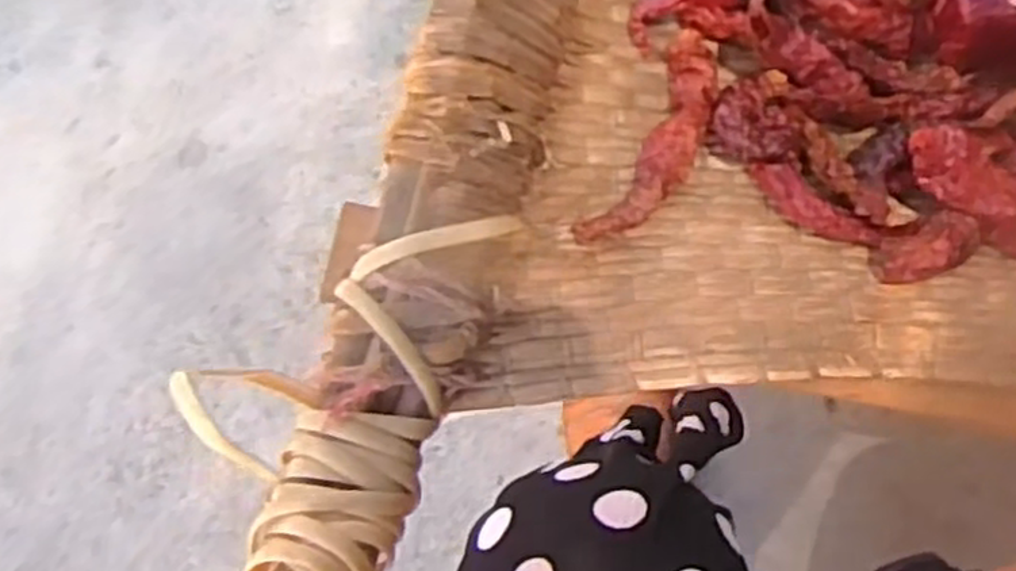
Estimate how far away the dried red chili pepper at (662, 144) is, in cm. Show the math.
Endpoints: (699, 33), (587, 245)
Physical size ≈ 7.1 cm
Size in pixels = √((699 − 587)² + (245 − 33)²) = 240 px
Focal length ≈ 960 px
Distance = focal length × physical size ÷ size in pixels = 960 × 7.1 ÷ 240 = 28.4 cm
